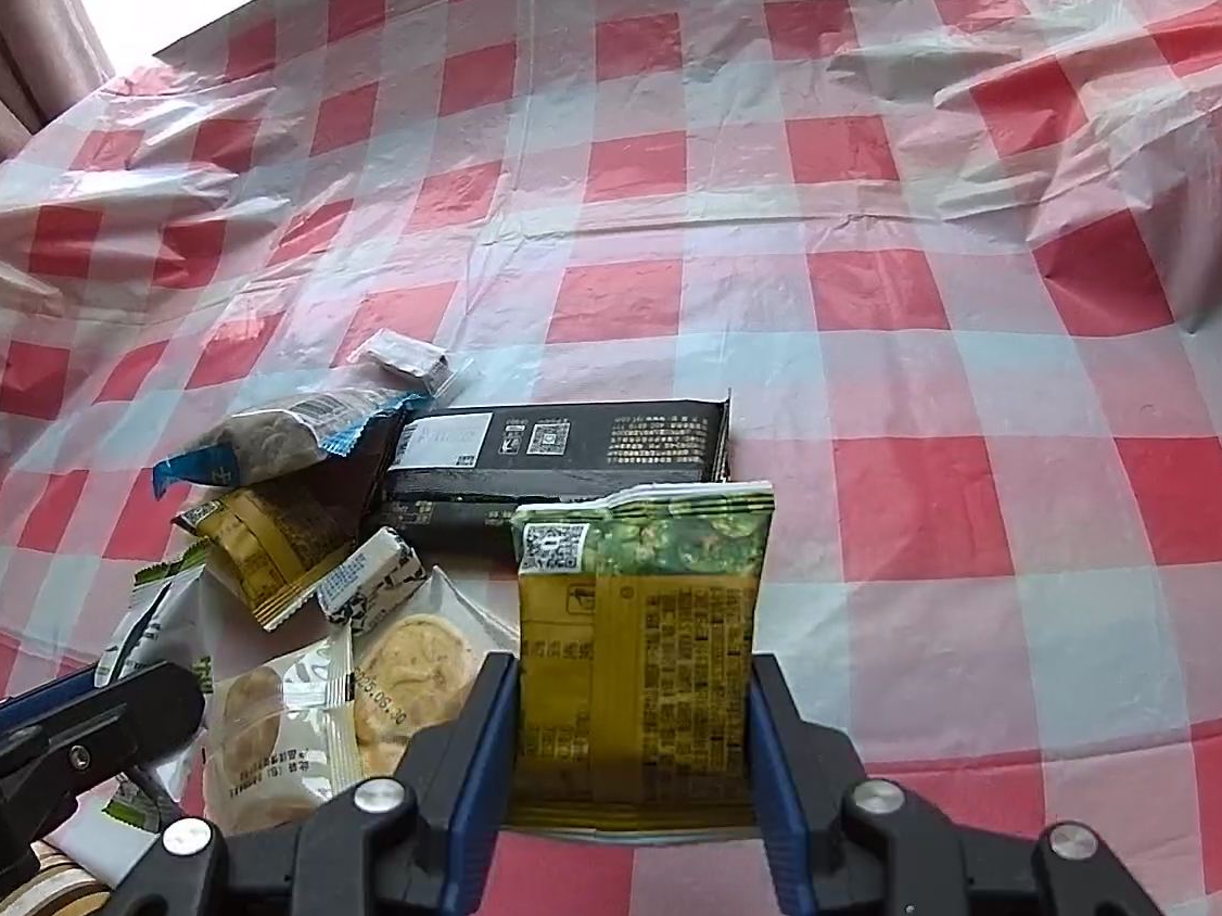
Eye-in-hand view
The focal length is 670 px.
### What's the overall length of the yellow-green snack packet near 636,585?
Approximately 6.3 cm

### Measure the width of the yellow-green snack packet near 636,585 from the image.
Approximately 4.0 cm

### Which one is more distant from the lens: the red-and-white checked plastic cloth or the yellow-green snack packet near 636,585?
The red-and-white checked plastic cloth

